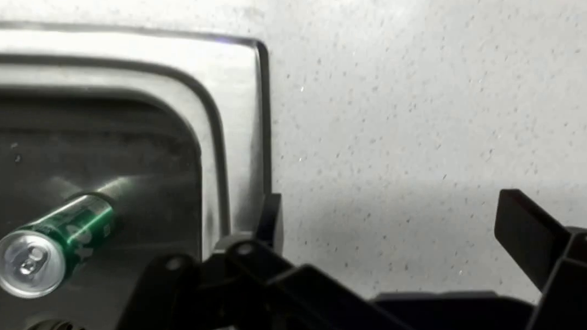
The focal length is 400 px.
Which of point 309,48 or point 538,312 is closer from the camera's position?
point 538,312

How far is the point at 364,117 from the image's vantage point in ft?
0.93

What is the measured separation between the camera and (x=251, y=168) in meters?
0.28

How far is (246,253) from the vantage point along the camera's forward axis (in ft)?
0.37

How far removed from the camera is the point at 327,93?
0.28 metres

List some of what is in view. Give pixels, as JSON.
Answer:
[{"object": "can", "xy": [79, 226]}]

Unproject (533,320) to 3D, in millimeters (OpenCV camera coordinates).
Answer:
(47, 30, 76)

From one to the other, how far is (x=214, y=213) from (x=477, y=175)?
197 millimetres

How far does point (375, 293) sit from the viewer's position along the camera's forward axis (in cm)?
30.6

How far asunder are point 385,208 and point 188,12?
7.59 inches

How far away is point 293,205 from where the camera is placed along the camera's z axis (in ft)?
0.95

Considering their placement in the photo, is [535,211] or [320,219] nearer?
[535,211]

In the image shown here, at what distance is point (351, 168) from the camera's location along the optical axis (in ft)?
0.95

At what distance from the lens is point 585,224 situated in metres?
0.31

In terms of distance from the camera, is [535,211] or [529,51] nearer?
[535,211]

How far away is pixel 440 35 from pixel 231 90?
150 mm

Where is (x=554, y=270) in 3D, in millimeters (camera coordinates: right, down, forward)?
(63, 26, 94)

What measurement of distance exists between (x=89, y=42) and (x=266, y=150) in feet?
0.43
